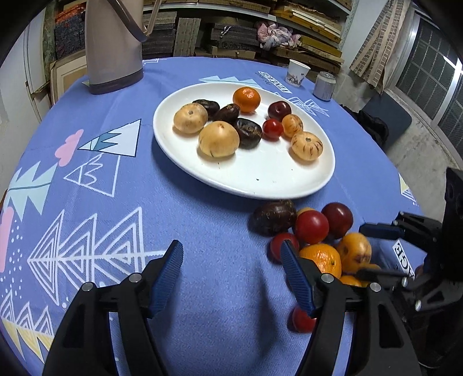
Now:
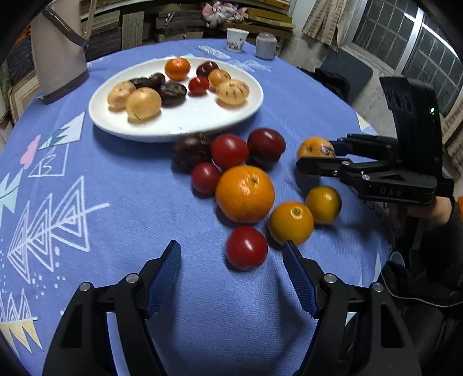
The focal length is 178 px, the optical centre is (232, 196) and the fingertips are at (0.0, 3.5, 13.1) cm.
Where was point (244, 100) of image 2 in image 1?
[316, 158]
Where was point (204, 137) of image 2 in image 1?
[292, 207]
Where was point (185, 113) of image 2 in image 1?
[260, 160]
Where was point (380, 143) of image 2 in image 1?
[428, 234]
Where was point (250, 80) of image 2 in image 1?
[319, 132]
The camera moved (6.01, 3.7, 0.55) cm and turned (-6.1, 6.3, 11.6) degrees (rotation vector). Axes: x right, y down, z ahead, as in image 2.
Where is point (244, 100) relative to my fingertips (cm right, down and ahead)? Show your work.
Same point in image 1: (316, 158)
Lens distortion: too large to triangulate
Depth: about 22.3 cm
Right of the camera: about 1.7 cm
Down from the camera: about -13.6 cm
Offset = (right, down, depth) - fingertips = (1.7, -13.6, 22.3) - (0.0, 3.5, 13.1) = (1.7, -17.1, 9.2) cm
Between the fingers? no
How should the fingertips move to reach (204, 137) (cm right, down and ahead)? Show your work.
Same point in image 1: (292, 207)
Lens distortion: small
Corrected for the turn = (292, 207) rotated by (6.1, -6.3, -11.6) degrees = (270, 178)
Disparity in x = 270 - 204 = 66 px
Pixels from centre = 270 - 232 = 38 px
Depth = (focal length * move right - pixels from centre * move ahead) / disparity = (178 * 6.01 - 38 * 0.55) / 66 = (1069.78 - 20.9) / 66 = 1048.88 / 66 = 15.9 cm
Right of the camera: about -2.6 cm
Down from the camera: about -5.6 cm
Offset = (right, down, depth) - fingertips = (-2.6, -5.6, 15.9) - (0.0, 3.5, 13.1) = (-2.6, -9.1, 2.8) cm
Between the fingers? no
